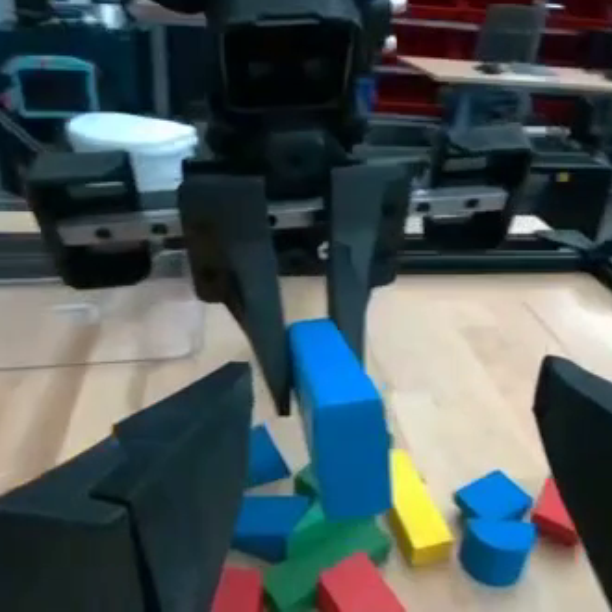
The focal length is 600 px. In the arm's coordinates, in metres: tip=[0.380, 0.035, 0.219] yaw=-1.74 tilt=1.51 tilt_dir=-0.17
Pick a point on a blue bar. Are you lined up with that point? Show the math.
Blue bar: at (338, 399)
Spot straight below the gripper: (392, 500)
Offset right in the image ~ -0.012 m
Offset up in the image ~ 0.010 m
Image right, in the arm's axes = (cos(yaw), sin(yaw)) = (cos(-1.74), sin(-1.74)) = (-0.168, -0.986)
Image up, in the arm's axes = (-sin(yaw), cos(yaw)) = (0.986, -0.168)
Move = offset right * image right + offset up * image up = -0.012 * (-0.168, -0.986) + 0.010 * (0.986, -0.168) = (0.012, 0.010) m
Goal = tip + move = (0.380, 0.035) + (0.012, 0.010) = (0.392, 0.045) m
Distance to move = sqrt(0.012**2 + 0.010**2) = 0.016 m
Lined up (within 0.02 m)? 0.016 < 0.02, so yes
